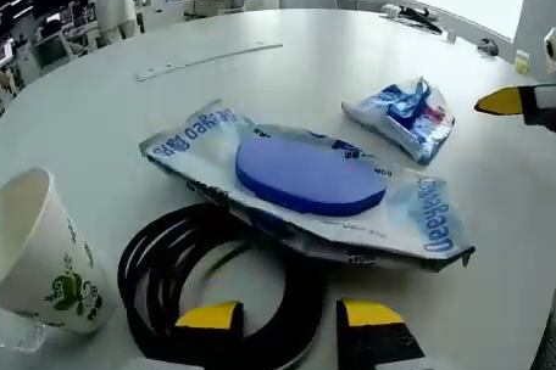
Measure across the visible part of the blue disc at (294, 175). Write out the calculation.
Real size: about 9.9 cm
Edge pixels: (234, 163), (385, 195)
Size in the image = sqrt((385 - 234)^2 + (195 - 163)^2) = 154 px
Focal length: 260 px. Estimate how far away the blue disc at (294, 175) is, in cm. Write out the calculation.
Distance = focal length * real size / size in the image = 260 * 9.9 / 154 = 16.7 cm
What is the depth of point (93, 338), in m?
0.100
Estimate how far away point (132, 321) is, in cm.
10.7
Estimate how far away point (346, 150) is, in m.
0.216
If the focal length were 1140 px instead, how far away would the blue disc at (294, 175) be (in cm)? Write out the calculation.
Distance = focal length * real size / size in the image = 1140 * 9.9 / 154 = 73.3 cm
